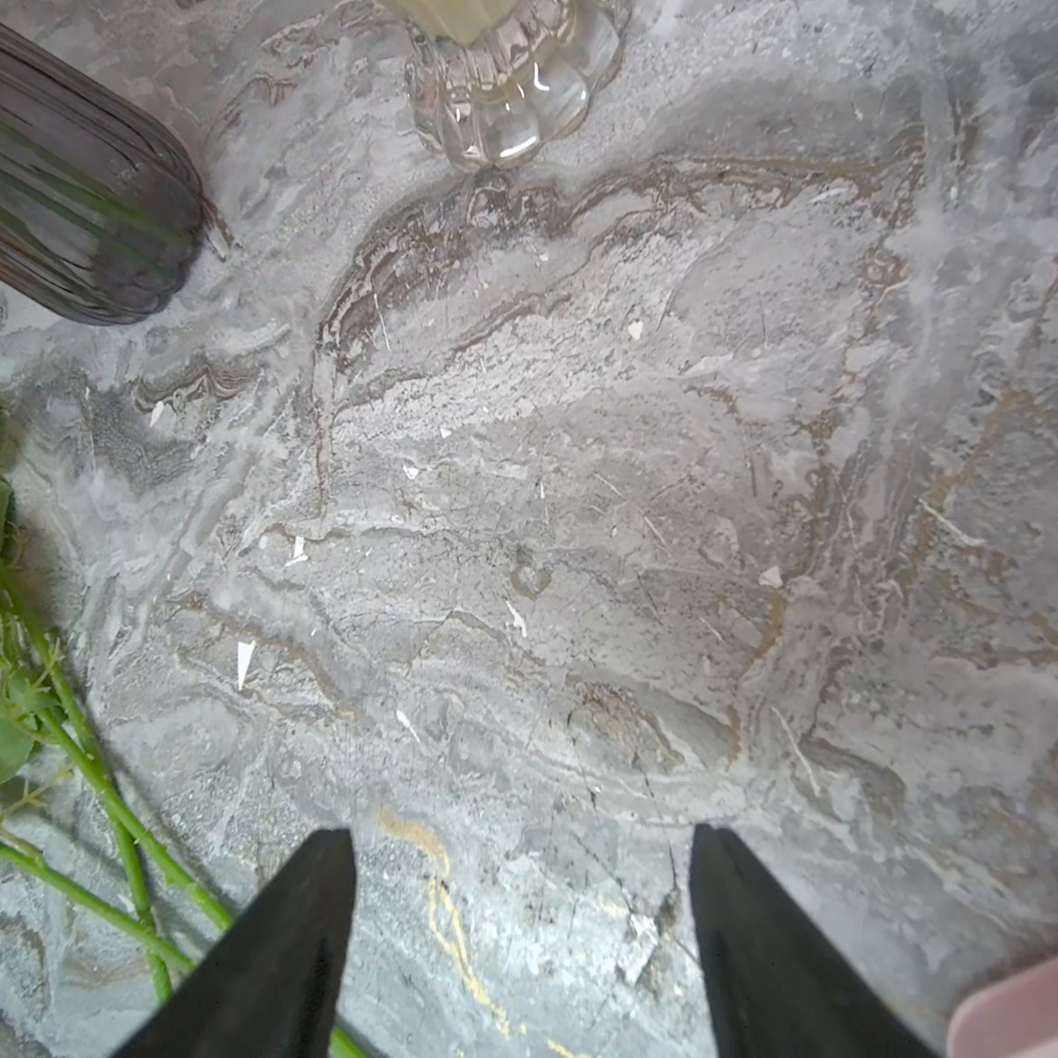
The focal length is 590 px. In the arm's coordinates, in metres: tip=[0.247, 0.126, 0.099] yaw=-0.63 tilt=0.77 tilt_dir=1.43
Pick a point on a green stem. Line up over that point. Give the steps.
Green stem: pixel (10, 853)
Spot straight below the gripper: (658, 763)
Error right in the picture ≈ -0.284 m
Error up in the picture ≈ -0.056 m
Picture right, in the arm's axes = (cos(yaw), sin(yaw)) = (cos(-0.63), sin(-0.63)) = (0.808, -0.589)
Picture up, in the arm's axes = (-sin(yaw), cos(yaw)) = (0.589, 0.808)
Move = error right * picture right + error up * picture up = -0.284 * (0.808, -0.589) + (-0.056) * (0.589, 0.808) = (-0.262, 0.122) m
Target = tip + move = (0.247, 0.126) + (-0.262, 0.122) = (-0.015, 0.248) m
Distance to move = sqrt((-0.262)^2 + 0.122^2) = 0.289 m
Lined up already (within 0.02 m)? 0.289 >= 0.02, so no
